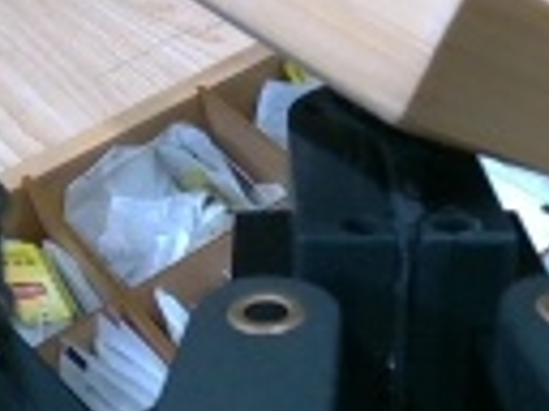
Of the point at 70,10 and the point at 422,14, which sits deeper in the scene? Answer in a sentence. The point at 70,10 is deeper.
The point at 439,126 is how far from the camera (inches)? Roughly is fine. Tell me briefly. Roughly 3 inches.
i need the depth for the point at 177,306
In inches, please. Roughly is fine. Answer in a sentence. The camera is 11 inches from the point at 177,306.
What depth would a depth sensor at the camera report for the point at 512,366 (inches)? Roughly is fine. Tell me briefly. Maybe 3 inches.
